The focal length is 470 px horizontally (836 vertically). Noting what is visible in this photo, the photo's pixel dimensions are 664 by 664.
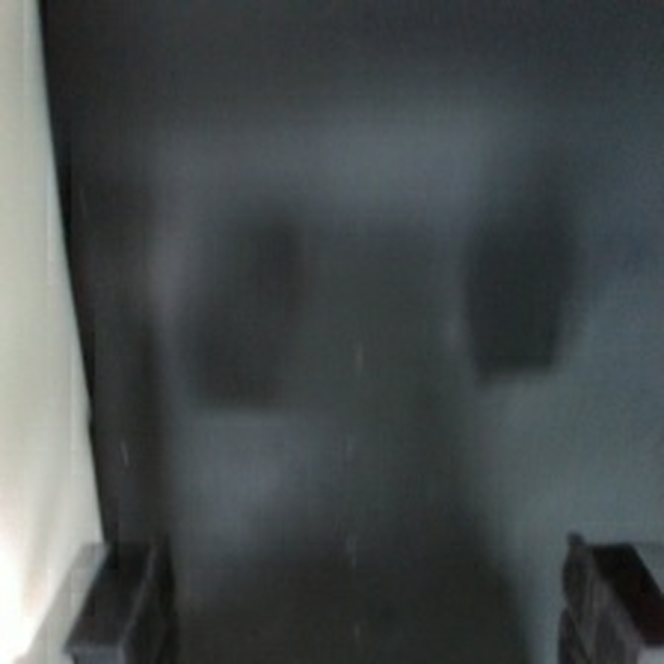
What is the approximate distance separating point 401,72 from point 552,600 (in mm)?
85

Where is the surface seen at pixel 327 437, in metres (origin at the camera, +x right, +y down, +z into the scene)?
(-0.002, 0.013, 0.100)

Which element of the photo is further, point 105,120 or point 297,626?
point 297,626

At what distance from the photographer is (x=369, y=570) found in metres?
0.113

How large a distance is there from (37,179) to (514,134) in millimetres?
82

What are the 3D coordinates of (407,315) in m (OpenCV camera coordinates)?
(0.014, -0.001, 0.092)

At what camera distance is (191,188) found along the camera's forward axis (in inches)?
3.27

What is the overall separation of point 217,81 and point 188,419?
0.041 metres

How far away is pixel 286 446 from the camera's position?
101 mm

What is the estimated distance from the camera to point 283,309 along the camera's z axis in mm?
91

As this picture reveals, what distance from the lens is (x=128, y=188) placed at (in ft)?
0.272

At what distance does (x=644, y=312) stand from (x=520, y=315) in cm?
2.5

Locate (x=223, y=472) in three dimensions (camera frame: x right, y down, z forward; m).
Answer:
(-0.025, 0.018, 0.103)

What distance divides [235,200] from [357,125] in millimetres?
23

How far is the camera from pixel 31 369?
86 millimetres

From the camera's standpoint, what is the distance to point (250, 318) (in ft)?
0.299

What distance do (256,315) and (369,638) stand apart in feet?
0.195

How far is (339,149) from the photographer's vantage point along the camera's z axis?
0.082 m

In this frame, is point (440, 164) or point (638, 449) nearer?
point (440, 164)

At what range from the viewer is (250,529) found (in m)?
0.108

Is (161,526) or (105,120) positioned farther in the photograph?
(161,526)
